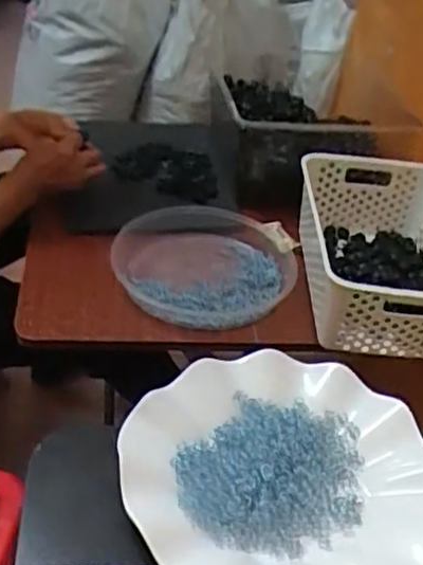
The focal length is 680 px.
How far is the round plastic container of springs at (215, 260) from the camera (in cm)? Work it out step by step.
Edge pixels: (111, 265), (297, 265)
Physical span ≈ 24.4 cm
Span in pixels = 297 - 111 = 186 px
Depth = focal length · physical span / span in pixels = 680 · 24.4 / 186 = 89.2 cm
